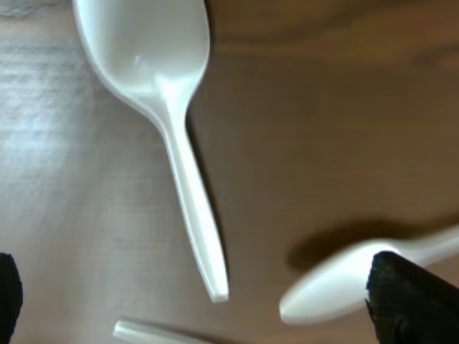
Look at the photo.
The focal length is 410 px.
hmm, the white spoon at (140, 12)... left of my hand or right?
left
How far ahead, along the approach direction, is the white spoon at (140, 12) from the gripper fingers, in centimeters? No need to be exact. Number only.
5
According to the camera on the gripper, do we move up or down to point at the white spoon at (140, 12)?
up
